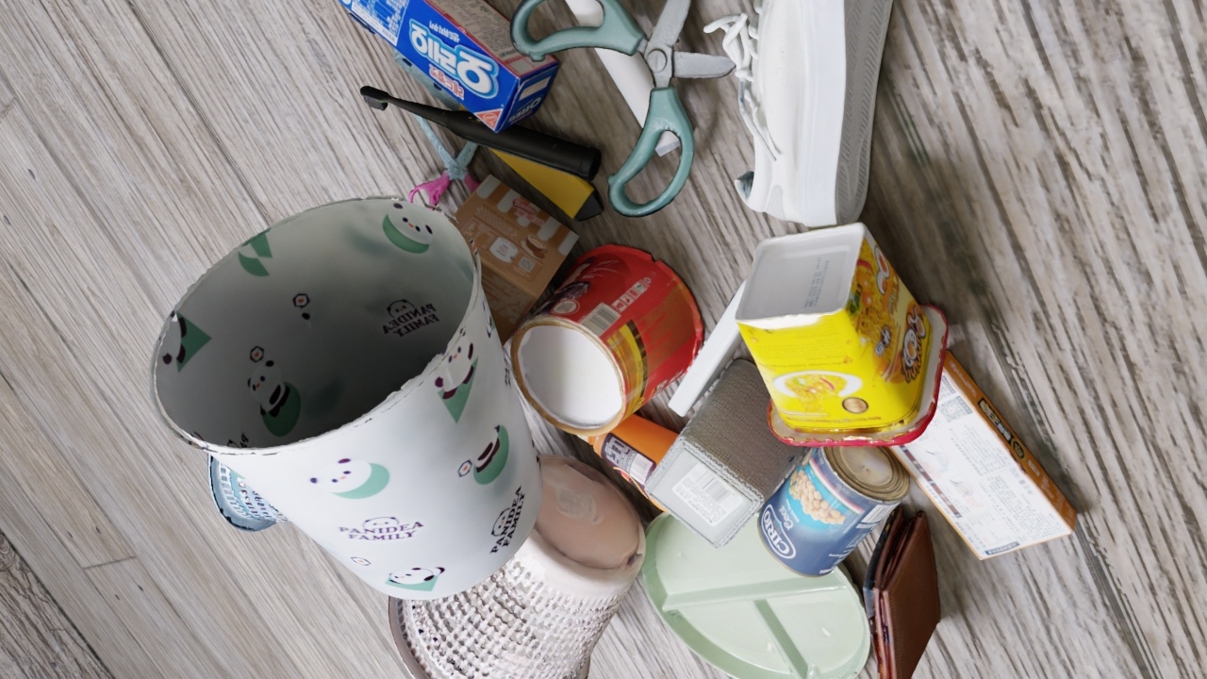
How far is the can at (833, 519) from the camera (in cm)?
67.9
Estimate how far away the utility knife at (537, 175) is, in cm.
71.4
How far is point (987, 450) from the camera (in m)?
0.616
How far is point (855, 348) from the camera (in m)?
0.512
